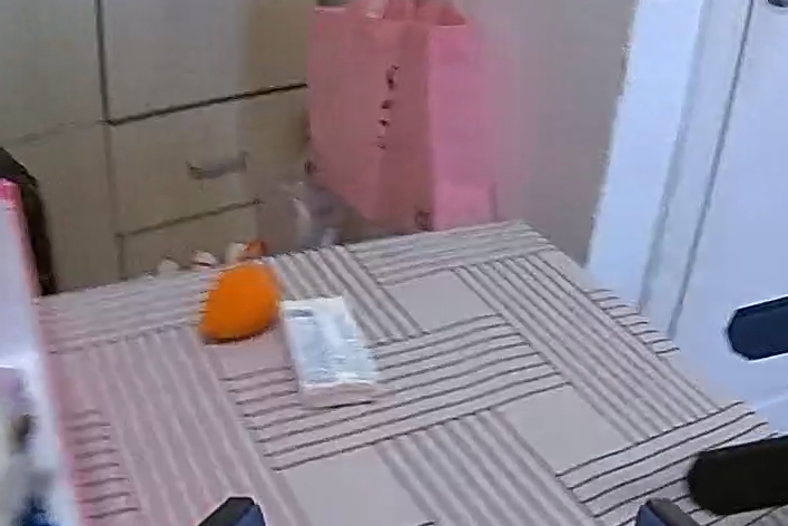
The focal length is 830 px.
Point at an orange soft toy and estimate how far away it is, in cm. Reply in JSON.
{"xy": [239, 301], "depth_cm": 47.1}
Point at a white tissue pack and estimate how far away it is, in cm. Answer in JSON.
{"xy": [328, 353], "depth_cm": 44.5}
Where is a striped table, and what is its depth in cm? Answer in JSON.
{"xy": [432, 524], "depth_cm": 38.1}
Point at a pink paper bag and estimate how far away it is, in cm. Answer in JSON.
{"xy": [393, 111], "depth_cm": 96.1}
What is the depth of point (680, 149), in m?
0.819
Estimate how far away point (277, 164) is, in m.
1.340
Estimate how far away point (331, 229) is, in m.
1.272
